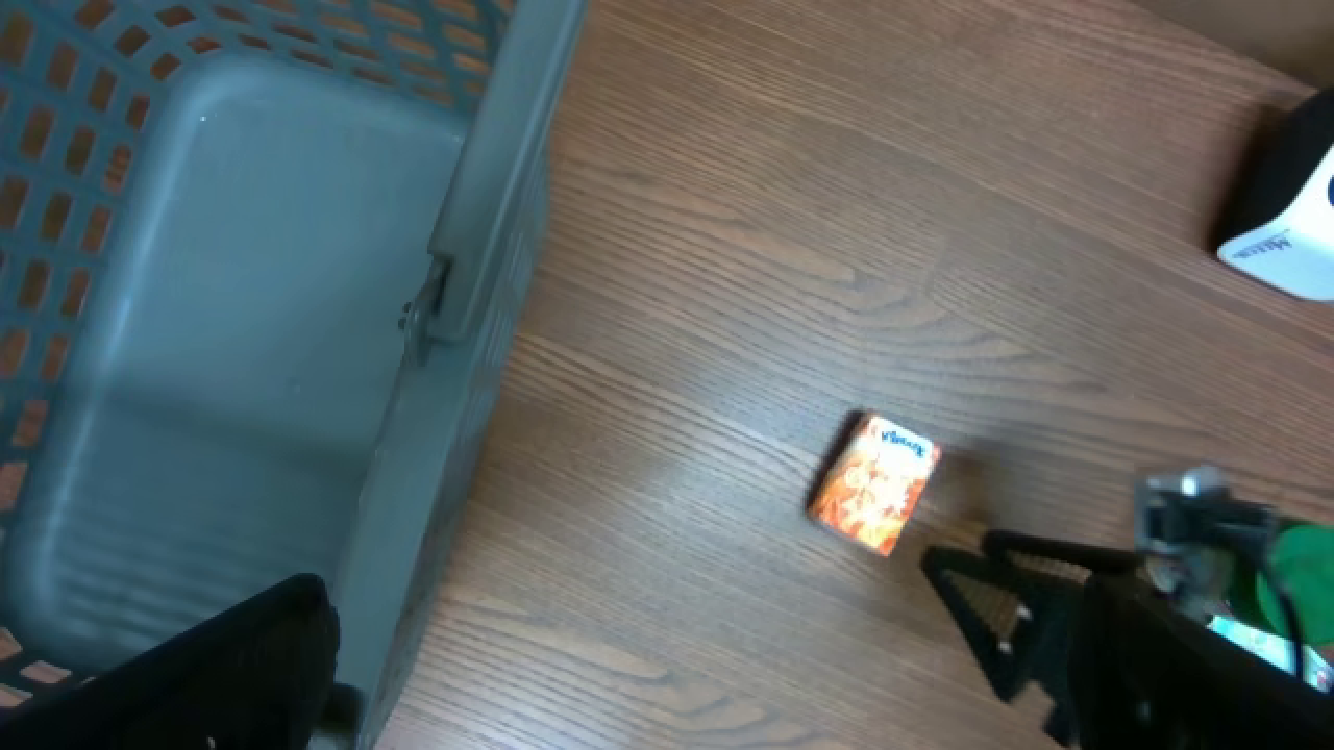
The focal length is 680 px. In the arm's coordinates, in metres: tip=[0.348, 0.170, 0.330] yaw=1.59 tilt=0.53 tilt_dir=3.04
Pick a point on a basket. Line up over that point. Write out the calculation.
Basket: at (276, 153)
Where the gripper would land: (629, 464)
Offset right in the image ≈ -0.217 m
Offset up in the image ≈ 0.187 m
Image right, in the arm's axes = (cos(yaw), sin(yaw)) = (cos(1.59), sin(1.59)) = (-0.019, 1.000)
Image up, in the arm's axes = (-sin(yaw), cos(yaw)) = (-1.000, -0.019)
Move = offset right · image right + offset up · image up = -0.217 · (-0.019, 1.000) + 0.187 · (-1.000, -0.019) = (-0.183, -0.221) m
Goal = tip + move = (0.348, 0.170) + (-0.183, -0.221) = (0.165, -0.051) m
Length of the move = √((-0.183)² + (-0.221)²) = 0.287 m
Lined up before the move (within 0.02 m)? 0.287 ≥ 0.02, so no
